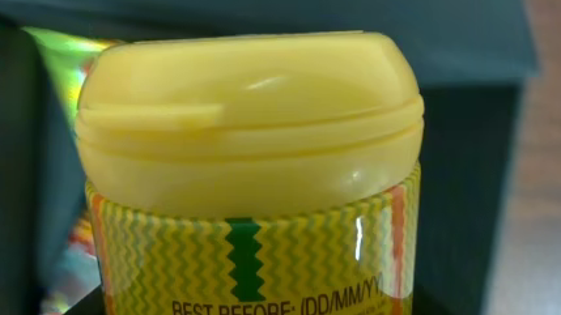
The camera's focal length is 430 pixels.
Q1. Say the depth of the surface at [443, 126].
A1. About 0.214 m from the camera.

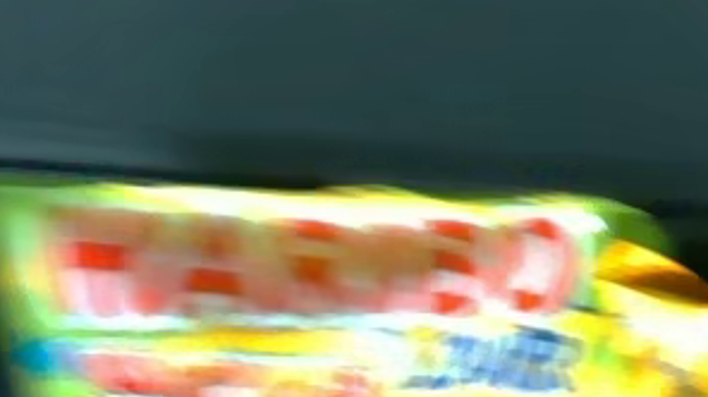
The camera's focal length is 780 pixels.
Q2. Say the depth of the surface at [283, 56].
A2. About 0.110 m from the camera.

